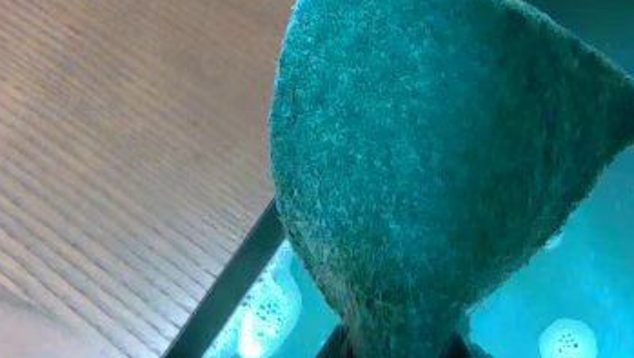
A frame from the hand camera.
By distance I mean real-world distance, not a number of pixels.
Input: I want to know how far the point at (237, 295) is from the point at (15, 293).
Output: 3.8 inches.
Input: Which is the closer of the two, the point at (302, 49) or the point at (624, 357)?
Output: The point at (302, 49).
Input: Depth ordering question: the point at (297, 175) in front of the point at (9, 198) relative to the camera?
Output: Yes.
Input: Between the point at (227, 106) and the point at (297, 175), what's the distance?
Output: 7.0 inches.
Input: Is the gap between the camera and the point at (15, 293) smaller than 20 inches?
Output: Yes.
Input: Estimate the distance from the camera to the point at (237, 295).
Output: 9.8 inches.
